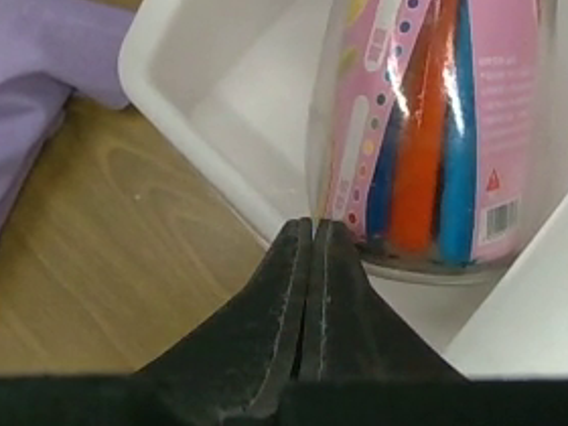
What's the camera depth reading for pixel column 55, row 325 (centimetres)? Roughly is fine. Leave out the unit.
42
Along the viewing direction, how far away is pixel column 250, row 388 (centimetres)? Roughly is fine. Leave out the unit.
8
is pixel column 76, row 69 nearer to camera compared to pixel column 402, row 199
No.
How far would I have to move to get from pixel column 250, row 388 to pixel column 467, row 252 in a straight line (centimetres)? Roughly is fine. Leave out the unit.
8
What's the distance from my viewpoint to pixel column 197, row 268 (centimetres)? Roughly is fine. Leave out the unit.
41
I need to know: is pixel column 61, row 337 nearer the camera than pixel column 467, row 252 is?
No.
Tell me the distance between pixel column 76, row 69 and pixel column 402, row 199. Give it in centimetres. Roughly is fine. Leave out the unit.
30
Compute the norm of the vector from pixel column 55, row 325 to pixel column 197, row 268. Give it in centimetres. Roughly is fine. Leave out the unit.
8
